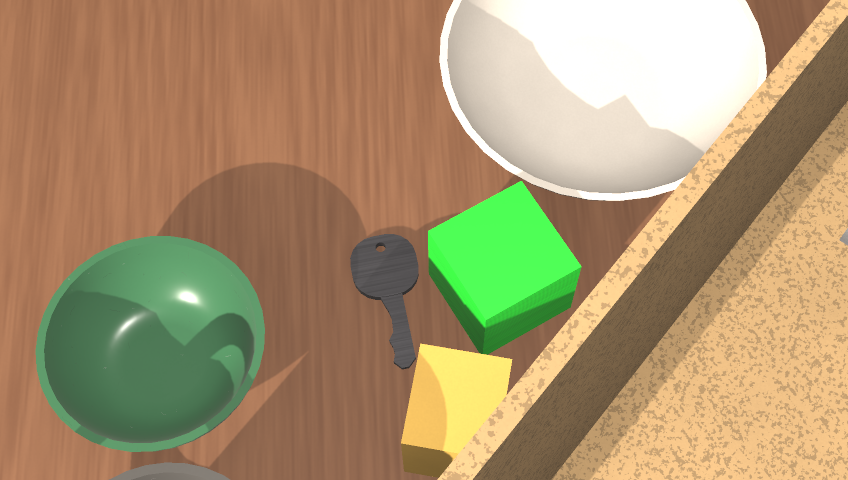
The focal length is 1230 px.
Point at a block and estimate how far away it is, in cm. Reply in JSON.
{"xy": [449, 405], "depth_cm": 41.4}
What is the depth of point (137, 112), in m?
0.507
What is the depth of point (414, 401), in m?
0.415
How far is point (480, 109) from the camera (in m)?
0.490
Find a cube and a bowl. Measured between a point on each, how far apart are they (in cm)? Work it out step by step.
Cube: pixel (502, 268), depth ≈ 43.3 cm
Bowl: pixel (150, 344), depth ≈ 46.1 cm
Difference across the image ≈ 13.3 cm
Depth difference = 46.1 - 43.3 = 2.8 cm
Straight-line distance = √(difference across the image² + depth difference²) = √(13.3² + 2.8²) = 13.6 cm
